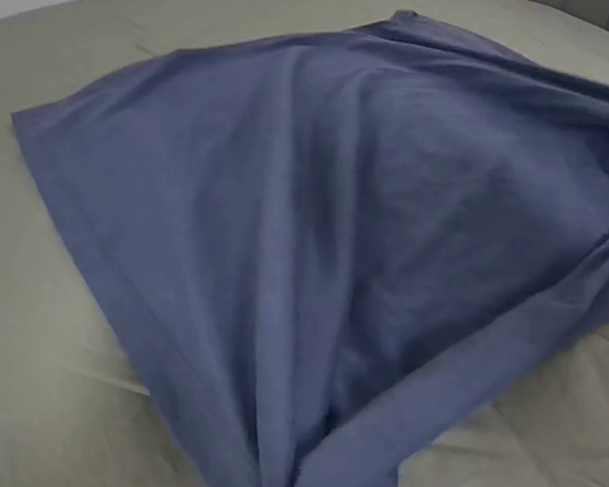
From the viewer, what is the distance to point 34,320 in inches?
8.13

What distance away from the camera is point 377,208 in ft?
0.898

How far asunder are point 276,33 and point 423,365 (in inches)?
19.22

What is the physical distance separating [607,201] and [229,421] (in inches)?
13.42

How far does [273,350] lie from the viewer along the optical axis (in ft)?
0.595

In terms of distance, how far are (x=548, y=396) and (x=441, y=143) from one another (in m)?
0.204

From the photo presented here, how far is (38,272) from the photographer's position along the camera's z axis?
231 mm

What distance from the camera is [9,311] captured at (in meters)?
0.209

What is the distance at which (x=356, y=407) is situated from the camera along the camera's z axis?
175mm

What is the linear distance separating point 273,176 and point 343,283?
9.0cm

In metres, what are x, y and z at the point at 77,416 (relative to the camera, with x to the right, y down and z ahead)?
(-0.102, 0.075, 0.172)

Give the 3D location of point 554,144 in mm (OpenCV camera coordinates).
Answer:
(231, -100, 374)

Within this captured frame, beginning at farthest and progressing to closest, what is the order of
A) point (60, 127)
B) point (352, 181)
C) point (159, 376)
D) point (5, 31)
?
1. point (5, 31)
2. point (60, 127)
3. point (352, 181)
4. point (159, 376)

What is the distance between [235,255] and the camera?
0.759ft

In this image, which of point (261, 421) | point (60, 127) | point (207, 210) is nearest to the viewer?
point (261, 421)

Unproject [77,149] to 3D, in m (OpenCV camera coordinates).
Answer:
(-0.168, -0.076, 0.306)

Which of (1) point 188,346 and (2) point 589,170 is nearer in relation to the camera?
(1) point 188,346

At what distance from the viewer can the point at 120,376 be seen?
189 mm

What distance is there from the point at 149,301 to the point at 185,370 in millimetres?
45

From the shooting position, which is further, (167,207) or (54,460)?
(167,207)

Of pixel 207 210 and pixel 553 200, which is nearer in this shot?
pixel 207 210

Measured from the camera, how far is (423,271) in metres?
0.241

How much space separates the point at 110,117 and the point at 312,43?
230 mm
